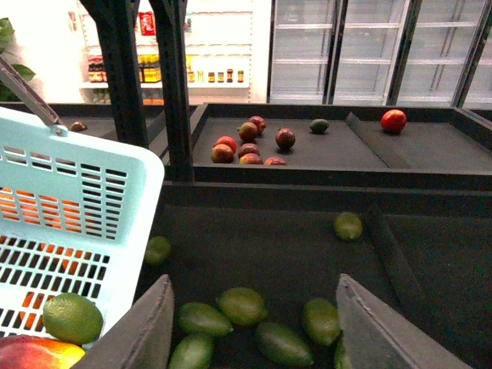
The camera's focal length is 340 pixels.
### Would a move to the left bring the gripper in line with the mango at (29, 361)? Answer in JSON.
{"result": true}

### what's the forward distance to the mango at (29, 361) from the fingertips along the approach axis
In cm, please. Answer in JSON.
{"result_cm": 15.8}

